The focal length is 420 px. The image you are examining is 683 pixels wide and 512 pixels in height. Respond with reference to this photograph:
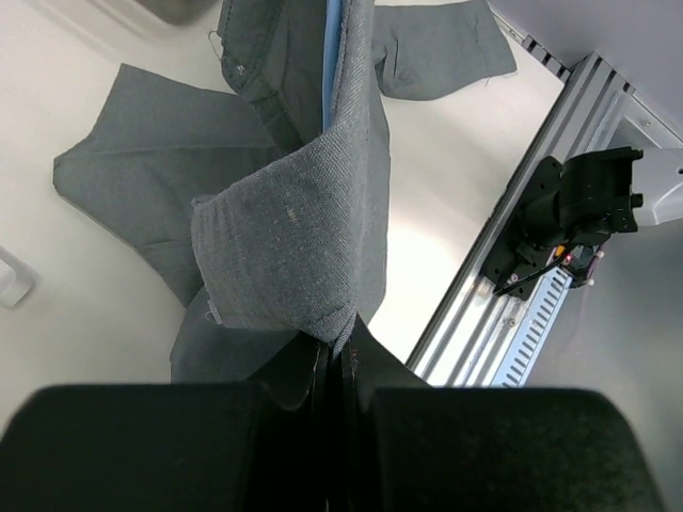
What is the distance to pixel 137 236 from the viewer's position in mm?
402

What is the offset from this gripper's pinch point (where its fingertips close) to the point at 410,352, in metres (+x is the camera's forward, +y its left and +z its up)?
(0.313, -0.076, -0.084)

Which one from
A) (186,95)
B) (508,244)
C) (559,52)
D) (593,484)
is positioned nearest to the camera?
(593,484)

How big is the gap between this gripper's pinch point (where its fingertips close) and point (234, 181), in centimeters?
31.3

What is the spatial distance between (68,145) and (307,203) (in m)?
0.423

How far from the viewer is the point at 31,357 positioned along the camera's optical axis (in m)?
0.365

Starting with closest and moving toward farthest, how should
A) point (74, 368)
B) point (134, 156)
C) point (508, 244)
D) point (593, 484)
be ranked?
1. point (593, 484)
2. point (74, 368)
3. point (134, 156)
4. point (508, 244)

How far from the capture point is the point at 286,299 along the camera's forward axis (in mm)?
100

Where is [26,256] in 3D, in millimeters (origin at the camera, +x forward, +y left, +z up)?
(377, 291, 3)

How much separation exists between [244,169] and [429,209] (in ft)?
0.718

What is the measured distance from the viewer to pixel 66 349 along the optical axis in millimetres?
373

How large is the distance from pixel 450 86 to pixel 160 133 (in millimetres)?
361

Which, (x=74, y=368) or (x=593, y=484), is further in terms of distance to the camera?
(x=74, y=368)

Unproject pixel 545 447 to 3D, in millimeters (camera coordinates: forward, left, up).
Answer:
(32, -16, -14)

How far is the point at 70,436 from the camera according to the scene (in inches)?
1.25

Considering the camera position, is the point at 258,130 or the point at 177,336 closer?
the point at 177,336

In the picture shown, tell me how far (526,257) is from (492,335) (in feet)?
0.345

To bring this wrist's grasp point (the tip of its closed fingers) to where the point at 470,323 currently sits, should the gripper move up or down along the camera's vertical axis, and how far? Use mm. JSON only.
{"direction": "down", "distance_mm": 55}

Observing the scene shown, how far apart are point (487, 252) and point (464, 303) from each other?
71mm

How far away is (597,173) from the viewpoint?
0.403 m

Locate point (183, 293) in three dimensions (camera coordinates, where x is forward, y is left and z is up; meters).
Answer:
(0.401, 0.155, -0.033)

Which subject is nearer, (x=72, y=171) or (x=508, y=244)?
(x=72, y=171)

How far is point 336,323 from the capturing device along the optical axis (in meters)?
0.101

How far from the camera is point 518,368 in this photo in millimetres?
492

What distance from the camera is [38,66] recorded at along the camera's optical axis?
40.9 cm

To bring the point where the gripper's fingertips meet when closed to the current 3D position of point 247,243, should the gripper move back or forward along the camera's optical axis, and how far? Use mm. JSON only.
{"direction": "back", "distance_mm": 47}

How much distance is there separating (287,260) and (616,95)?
71.4cm
